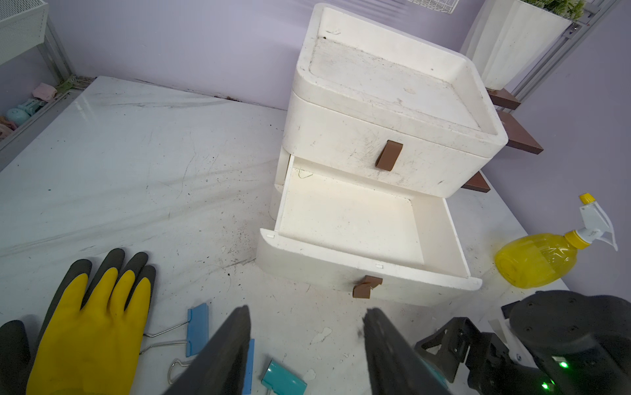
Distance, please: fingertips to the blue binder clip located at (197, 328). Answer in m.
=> 0.260m
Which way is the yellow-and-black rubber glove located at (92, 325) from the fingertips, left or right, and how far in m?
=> left by 0.245m
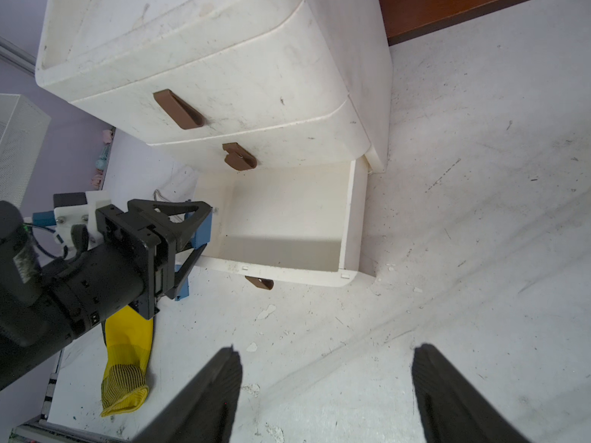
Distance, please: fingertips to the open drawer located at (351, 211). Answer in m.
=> 0.186m
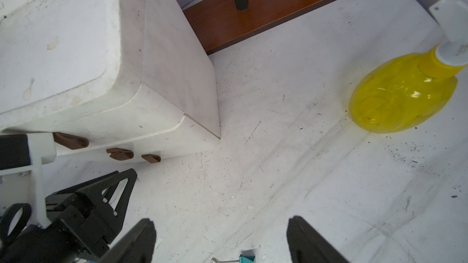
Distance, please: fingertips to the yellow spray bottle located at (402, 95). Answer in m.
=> 0.260m
